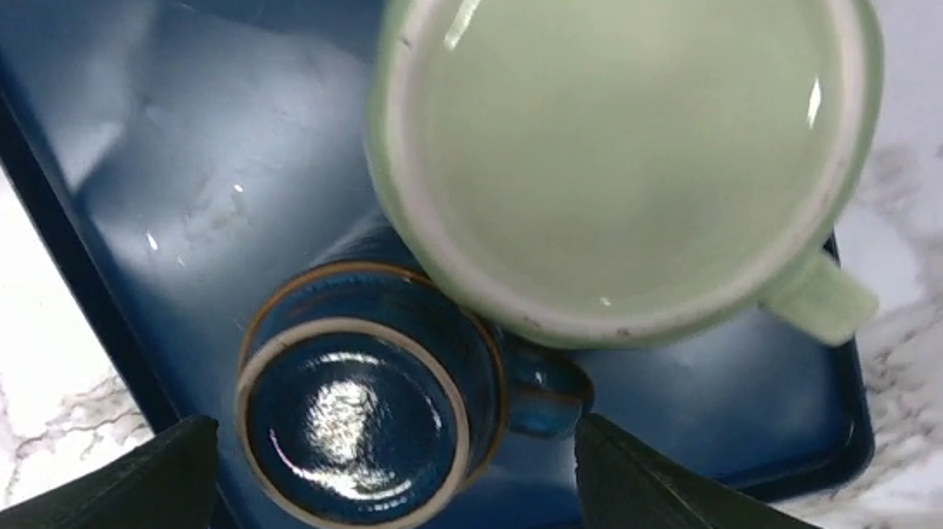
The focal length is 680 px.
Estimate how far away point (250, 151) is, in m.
0.203
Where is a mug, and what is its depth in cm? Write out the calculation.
Location: (622, 113)
Opposite edges: (367, 134), (872, 134)
Span in the image = 872 - 367 = 505 px
Actual span ≈ 7.8 cm
Depth = focal length * actual span / span in the image = 680 * 7.8 / 505 = 10.5 cm
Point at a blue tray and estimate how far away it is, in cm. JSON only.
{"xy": [161, 76], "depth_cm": 19.9}
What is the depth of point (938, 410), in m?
0.201
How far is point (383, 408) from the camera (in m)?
0.131
